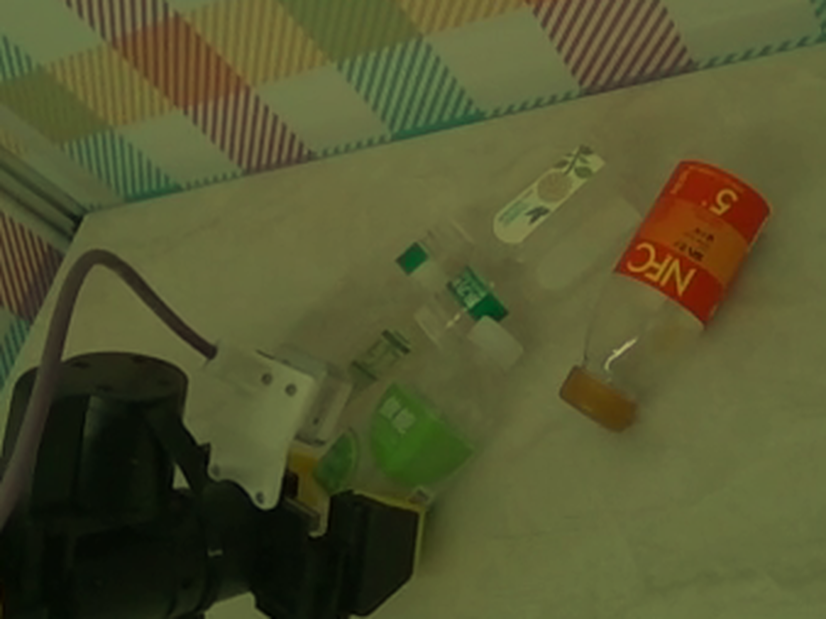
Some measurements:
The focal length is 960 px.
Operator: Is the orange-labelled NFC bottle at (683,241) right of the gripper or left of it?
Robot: right
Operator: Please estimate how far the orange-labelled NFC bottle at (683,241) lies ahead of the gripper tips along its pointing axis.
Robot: 38 cm
